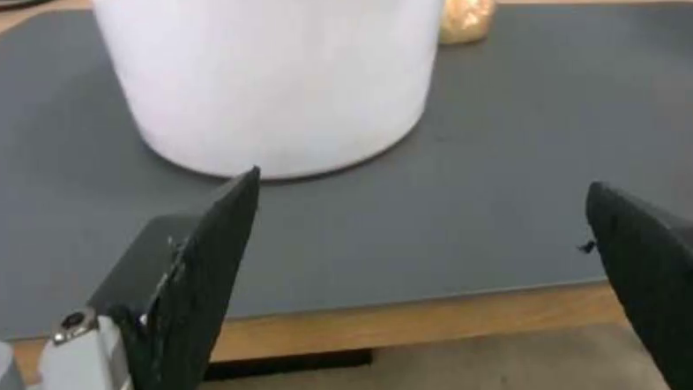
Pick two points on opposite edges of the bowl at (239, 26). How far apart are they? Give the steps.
Actual size ~ 17.8 cm
Edge pixels: (92, 5), (436, 56)
Size in pixels = sqrt((436 - 92)**2 + (56 - 5)**2) = 348 px
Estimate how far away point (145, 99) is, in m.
0.219
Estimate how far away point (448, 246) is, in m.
0.196
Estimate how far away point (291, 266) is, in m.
0.185
